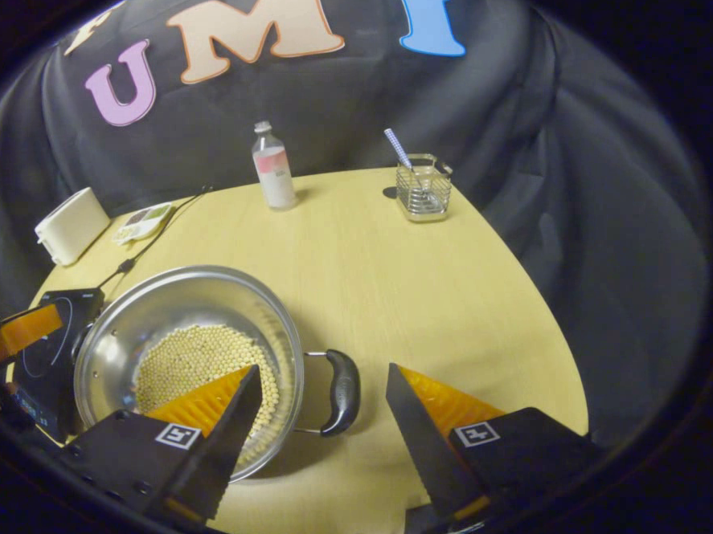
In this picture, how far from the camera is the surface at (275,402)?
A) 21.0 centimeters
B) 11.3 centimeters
A)
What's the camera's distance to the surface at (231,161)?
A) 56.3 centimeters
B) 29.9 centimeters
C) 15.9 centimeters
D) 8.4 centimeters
A)
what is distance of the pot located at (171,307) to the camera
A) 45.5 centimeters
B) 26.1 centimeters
B)
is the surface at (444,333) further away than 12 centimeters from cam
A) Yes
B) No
A)
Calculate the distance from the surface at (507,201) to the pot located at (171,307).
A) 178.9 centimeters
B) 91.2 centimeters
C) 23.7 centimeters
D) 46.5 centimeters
B)
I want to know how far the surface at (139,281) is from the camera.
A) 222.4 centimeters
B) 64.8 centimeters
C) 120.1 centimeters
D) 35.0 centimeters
D)
